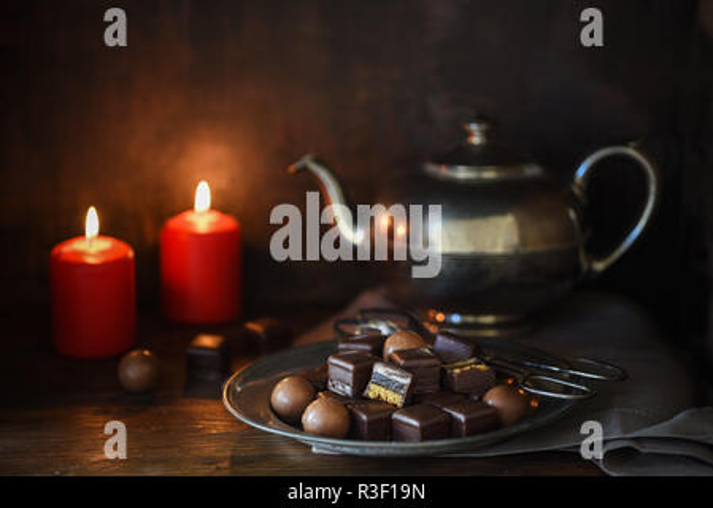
### Please check if the red candle at (92,294)'s width goes beyond 10 centimeters.
a: Yes b: No
b

### Give me the direct distance from the teapot lid at (480,157) to the silver teapot at (499,230).
a: 5.5 centimeters b: 11.4 centimeters
a

### Bigger object, the teapot lid at (480,157) or the pile of chocolates at (400,391)? answer pls
a: the pile of chocolates b: the teapot lid
a

### Between the chocolate candy at (470,418) and the silver teapot at (499,230), which is at greater depth?
a: the chocolate candy b: the silver teapot
b

